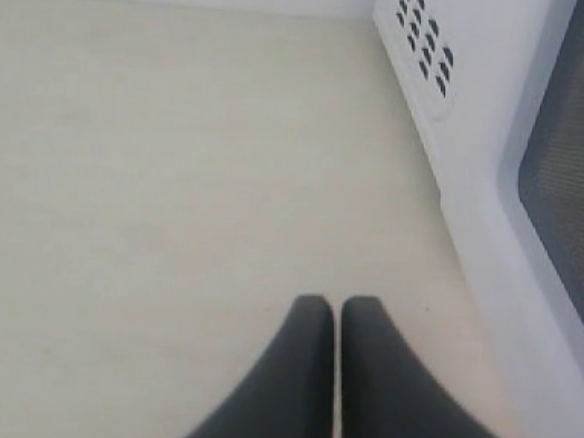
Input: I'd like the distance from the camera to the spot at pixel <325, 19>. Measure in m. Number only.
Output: 0.682
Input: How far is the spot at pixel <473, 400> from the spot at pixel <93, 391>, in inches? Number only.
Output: 6.7
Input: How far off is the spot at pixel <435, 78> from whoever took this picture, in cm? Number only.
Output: 49.1
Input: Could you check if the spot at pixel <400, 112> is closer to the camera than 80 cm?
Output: Yes.
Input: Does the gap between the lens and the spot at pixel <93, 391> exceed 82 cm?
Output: No.
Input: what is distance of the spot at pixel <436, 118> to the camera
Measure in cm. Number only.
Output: 48.6
